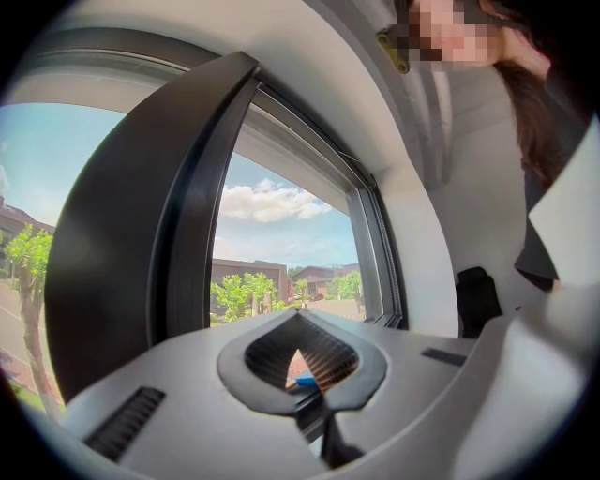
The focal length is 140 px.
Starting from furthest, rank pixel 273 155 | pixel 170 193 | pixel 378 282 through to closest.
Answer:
pixel 378 282 > pixel 273 155 > pixel 170 193

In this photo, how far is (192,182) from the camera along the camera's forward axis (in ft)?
0.37

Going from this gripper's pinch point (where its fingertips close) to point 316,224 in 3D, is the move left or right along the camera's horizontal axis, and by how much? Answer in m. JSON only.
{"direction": "right", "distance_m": 0.076}

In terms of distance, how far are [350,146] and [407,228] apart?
53.1cm

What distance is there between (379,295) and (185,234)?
2.708 feet

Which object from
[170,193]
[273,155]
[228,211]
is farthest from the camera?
[273,155]

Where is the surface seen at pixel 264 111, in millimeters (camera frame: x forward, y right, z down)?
(379, -114, -447)

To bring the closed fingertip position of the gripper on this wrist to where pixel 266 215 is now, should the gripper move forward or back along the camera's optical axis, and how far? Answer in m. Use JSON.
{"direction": "forward", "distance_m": 0.374}

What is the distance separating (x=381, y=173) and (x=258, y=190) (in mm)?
799

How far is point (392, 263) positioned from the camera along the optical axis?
2.090 feet

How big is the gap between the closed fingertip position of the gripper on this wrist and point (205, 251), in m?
0.10

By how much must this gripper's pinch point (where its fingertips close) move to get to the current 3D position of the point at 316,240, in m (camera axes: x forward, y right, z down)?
(0.498, 0.074, -0.051)

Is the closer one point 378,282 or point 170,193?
point 170,193

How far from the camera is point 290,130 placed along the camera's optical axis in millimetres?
466

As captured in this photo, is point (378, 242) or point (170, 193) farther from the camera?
point (378, 242)

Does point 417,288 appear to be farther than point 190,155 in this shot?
Yes

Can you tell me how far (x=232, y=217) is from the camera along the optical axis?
1.305ft

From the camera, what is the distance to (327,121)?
50.0cm

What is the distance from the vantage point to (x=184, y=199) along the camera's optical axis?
0.344ft

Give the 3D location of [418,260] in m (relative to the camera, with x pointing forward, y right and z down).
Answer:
(0.582, 0.615, 0.104)

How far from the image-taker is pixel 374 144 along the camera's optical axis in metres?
0.60

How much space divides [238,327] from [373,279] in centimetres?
79.0

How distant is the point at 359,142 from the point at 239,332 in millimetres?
837

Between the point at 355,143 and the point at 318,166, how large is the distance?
0.24 m

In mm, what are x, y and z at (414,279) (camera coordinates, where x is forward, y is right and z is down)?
(580, 596, 204)

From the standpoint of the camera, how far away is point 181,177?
0.10m

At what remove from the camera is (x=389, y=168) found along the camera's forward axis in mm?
745
